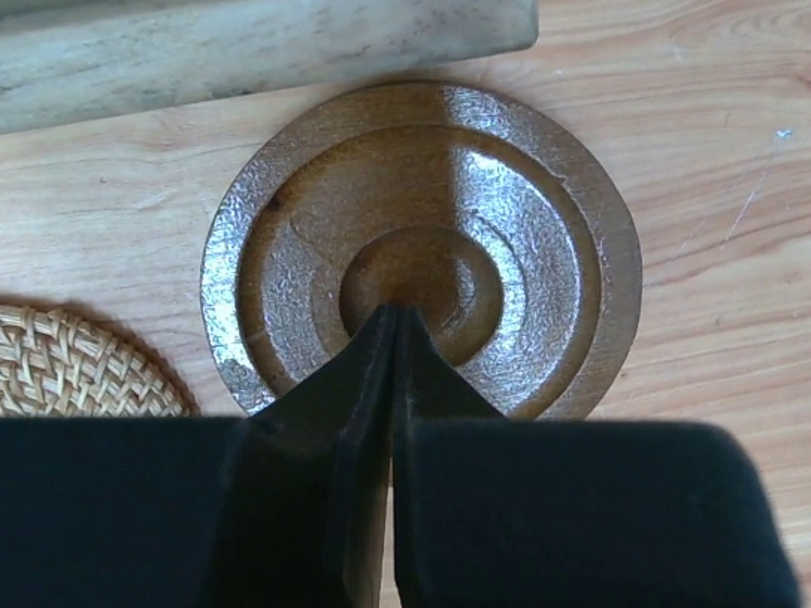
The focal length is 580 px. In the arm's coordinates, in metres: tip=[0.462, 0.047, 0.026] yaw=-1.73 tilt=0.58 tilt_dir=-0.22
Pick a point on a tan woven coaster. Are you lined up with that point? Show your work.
Tan woven coaster: pixel (18, 360)
Spot straight below the gripper: (396, 316)
Error right in the picture ≈ -0.099 m
Error up in the picture ≈ -0.010 m
Picture right, in the arm's axes = (cos(yaw), sin(yaw)) = (cos(-1.73), sin(-1.73)) = (-0.159, -0.987)
Picture up, in the arm's axes = (-sin(yaw), cos(yaw)) = (0.987, -0.159)
Move = error right × picture right + error up × picture up = -0.099 × (-0.159, -0.987) + (-0.010) × (0.987, -0.159) = (0.006, 0.099) m
Target = tip + move = (0.462, 0.047) + (0.006, 0.099) = (0.468, 0.146) m
Length of the move = √(0.006² + 0.099²) = 0.099 m
Lined up (within 0.02 m)? 0.099 ≥ 0.02, so no
